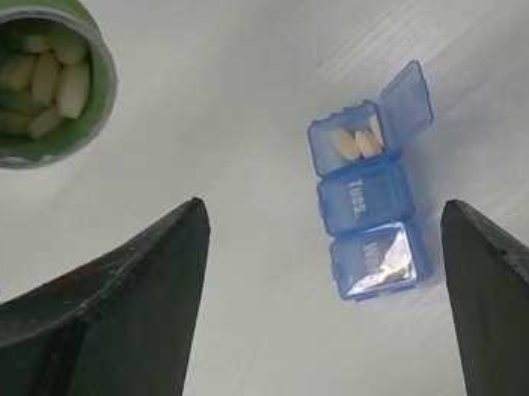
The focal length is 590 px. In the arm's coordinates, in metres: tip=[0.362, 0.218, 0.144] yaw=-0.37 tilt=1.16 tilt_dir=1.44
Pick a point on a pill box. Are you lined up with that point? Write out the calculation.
Pill box: at (365, 199)
Where the gripper would land if it went straight down: (466, 239)
Gap right in the image ≈ -0.039 m
Gap up in the image ≈ 0.018 m
Image right, in the arm's axes = (cos(yaw), sin(yaw)) = (cos(-0.37), sin(-0.37)) = (0.932, -0.362)
Image up, in the arm's axes = (-sin(yaw), cos(yaw)) = (0.362, 0.932)
Move = gap right × image right + gap up × image up = -0.039 × (0.932, -0.362) + 0.018 × (0.362, 0.932) = (-0.030, 0.031) m
Target = tip + move = (0.362, 0.218) + (-0.030, 0.031) = (0.332, 0.249) m
Distance to move = √((-0.030)² + 0.031²) = 0.043 m
Lined up (within 0.02 m)? 0.043 ≥ 0.02, so no
